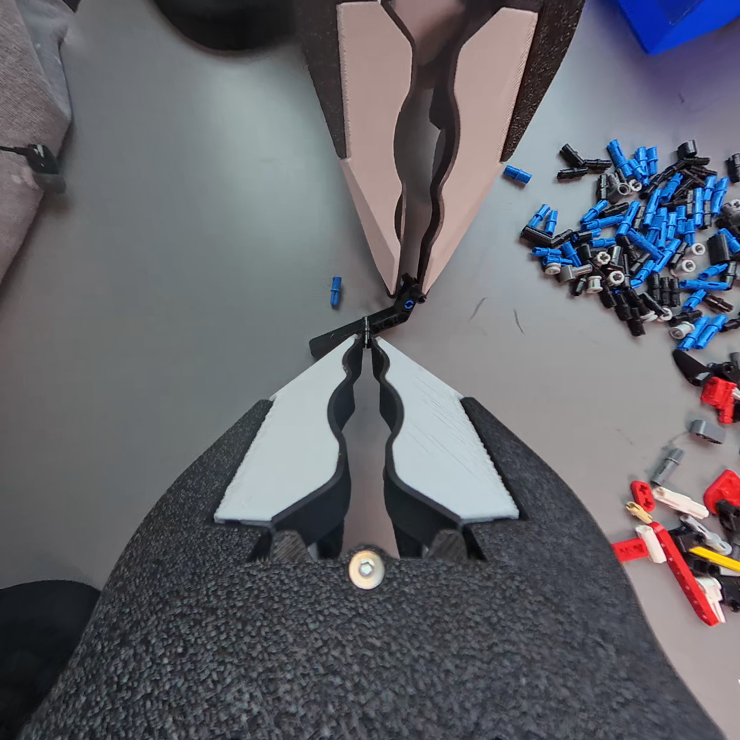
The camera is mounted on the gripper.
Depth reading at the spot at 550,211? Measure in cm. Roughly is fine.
~18 centimeters
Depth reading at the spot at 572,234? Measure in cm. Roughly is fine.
~18 centimeters
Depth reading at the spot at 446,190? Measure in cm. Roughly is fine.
~13 centimeters
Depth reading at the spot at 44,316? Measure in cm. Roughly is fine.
~17 centimeters
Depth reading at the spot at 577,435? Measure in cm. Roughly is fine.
~17 centimeters
